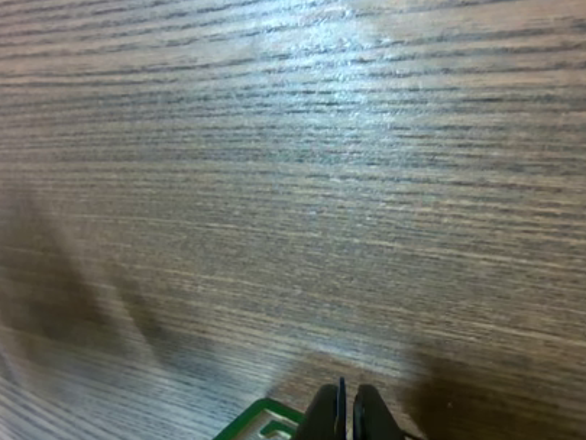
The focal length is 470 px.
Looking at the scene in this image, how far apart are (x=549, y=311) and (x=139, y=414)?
142 mm

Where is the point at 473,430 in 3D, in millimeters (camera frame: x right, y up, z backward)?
(40, -47, -99)

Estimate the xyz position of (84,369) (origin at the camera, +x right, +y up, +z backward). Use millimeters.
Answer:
(-76, -56, -181)

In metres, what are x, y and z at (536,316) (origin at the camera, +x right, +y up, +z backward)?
(0.048, -0.019, -0.086)

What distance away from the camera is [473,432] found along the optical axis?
0.10 metres

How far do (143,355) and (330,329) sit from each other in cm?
7.5

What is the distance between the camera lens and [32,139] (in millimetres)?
165

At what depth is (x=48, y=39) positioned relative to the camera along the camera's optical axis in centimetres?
14.9

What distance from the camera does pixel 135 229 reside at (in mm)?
147

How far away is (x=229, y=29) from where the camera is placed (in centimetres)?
11.2

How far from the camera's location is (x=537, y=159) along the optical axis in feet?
0.27

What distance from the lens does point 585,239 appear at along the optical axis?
7.9cm

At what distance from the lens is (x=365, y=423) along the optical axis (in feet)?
0.24

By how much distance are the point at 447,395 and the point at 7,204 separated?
6.55 inches

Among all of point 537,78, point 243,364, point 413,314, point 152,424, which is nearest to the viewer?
point 537,78

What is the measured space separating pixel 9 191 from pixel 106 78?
0.232 feet

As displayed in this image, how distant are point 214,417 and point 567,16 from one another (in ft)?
0.45

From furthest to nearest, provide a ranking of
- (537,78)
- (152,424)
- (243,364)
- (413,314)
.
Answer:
(152,424) → (243,364) → (413,314) → (537,78)

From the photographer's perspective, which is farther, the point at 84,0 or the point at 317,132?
the point at 84,0

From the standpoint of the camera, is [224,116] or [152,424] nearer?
[224,116]

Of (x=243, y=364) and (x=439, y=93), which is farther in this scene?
(x=243, y=364)

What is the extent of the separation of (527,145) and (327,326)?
6.2 cm

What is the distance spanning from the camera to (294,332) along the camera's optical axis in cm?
12.1
